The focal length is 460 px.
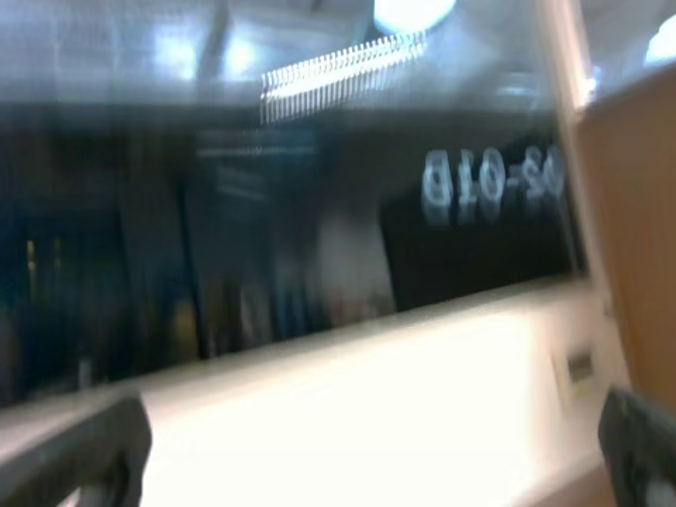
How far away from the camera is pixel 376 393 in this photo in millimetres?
752

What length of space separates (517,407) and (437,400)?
18.9 centimetres

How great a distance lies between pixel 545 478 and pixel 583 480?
9.8 centimetres

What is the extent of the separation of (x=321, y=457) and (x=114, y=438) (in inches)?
25.92

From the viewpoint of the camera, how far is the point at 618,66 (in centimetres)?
76.9

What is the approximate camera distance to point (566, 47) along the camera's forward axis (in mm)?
760

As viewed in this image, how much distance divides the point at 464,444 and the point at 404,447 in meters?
0.124

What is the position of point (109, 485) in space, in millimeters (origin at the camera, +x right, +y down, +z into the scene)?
(-42, 43, 87)

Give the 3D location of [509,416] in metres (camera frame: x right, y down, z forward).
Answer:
(0.328, 0.312, 0.848)

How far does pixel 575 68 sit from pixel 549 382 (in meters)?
0.607

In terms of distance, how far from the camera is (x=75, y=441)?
78 mm

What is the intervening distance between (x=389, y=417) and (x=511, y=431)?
0.893 feet

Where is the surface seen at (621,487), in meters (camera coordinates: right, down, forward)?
(0.054, 0.045, 0.081)

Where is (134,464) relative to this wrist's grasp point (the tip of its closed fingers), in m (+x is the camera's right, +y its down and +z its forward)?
(-0.048, 0.008, -0.001)

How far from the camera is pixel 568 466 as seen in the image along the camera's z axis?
86.8 cm

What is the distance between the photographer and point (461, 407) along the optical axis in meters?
0.811

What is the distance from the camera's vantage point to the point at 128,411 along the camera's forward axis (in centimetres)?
9.4

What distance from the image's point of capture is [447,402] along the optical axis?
0.803 meters

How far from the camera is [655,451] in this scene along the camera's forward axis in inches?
2.82
